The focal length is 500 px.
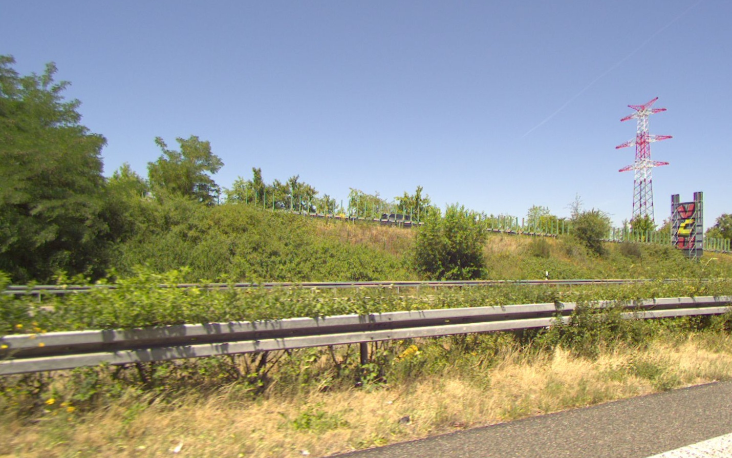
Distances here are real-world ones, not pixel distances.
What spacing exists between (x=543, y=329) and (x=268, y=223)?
27928 mm

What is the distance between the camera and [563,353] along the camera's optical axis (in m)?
6.94

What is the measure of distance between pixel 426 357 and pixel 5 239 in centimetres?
2237

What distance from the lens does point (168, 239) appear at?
2545 cm

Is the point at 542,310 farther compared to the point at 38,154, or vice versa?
the point at 38,154

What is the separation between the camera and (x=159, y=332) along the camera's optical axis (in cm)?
449

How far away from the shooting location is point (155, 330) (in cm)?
449

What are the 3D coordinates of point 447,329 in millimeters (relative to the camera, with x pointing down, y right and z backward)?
(1176, 996, -6105)

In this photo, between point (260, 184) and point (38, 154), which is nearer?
point (38, 154)

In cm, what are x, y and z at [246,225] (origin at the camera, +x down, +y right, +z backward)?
(-17, -719, -3044)

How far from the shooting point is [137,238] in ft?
88.5

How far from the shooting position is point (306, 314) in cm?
526

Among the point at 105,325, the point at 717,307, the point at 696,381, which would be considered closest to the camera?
the point at 105,325

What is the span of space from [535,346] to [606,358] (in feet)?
3.53

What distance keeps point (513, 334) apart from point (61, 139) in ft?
84.6

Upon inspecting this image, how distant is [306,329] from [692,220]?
54.1 meters

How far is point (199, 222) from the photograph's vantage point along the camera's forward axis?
1134 inches

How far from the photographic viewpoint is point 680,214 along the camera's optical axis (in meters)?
49.7

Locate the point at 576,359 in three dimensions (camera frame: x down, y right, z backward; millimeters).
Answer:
(1750, 2948, -6945)

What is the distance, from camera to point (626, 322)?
301 inches

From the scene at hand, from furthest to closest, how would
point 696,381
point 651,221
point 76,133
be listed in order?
point 651,221 → point 76,133 → point 696,381

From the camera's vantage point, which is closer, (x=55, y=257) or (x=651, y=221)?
(x=55, y=257)

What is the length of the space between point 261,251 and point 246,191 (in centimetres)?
1594
